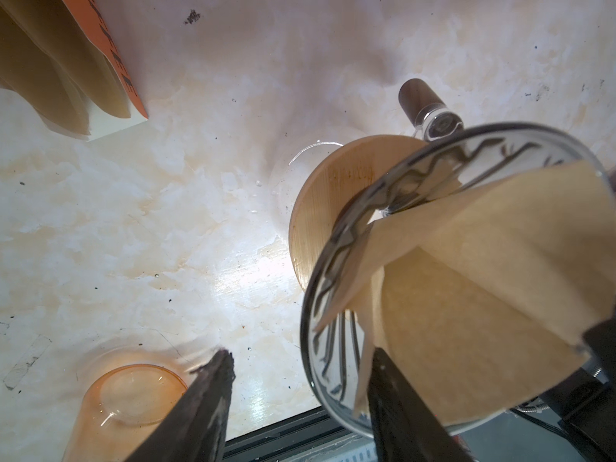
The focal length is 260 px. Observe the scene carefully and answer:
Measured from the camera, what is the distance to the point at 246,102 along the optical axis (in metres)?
0.211

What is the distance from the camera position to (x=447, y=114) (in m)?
0.144

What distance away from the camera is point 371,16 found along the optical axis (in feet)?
0.690

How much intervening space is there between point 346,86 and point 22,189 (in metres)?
0.278

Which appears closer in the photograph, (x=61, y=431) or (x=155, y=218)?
(x=155, y=218)

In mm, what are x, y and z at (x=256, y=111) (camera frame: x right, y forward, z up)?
(-44, 215, 95)

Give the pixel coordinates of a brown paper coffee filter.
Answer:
(484, 280)

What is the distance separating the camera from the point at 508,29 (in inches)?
9.42

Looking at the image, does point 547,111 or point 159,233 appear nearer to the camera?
point 159,233

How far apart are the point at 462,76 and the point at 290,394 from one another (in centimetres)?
37.6

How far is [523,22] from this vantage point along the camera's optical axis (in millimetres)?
240

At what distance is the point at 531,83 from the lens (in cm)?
26.2

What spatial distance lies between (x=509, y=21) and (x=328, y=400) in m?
0.328

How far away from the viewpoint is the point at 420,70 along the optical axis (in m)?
0.234

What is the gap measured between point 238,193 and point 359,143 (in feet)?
0.467

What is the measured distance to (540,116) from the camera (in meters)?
0.276

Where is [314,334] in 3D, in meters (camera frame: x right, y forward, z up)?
(0.002, 0.077, -0.028)
